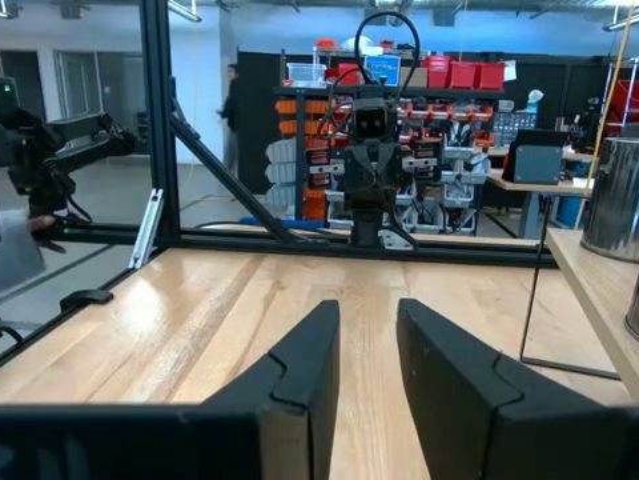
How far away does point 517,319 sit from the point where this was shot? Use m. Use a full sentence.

In this image, the depth of point 517,319 is roughly 0.543m.

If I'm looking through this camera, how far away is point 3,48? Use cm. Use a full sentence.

Point 3,48 appears at a camera distance of 401.9cm.

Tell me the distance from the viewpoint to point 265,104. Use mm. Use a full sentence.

Looking through the camera, point 265,104 is about 2884mm away.

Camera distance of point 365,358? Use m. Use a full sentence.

Along the camera's viewing axis, point 365,358 is 0.449m out.

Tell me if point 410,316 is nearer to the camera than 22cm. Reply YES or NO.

YES.

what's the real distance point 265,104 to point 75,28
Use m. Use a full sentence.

Between point 265,104 and point 75,28, the distance is 2.545m.

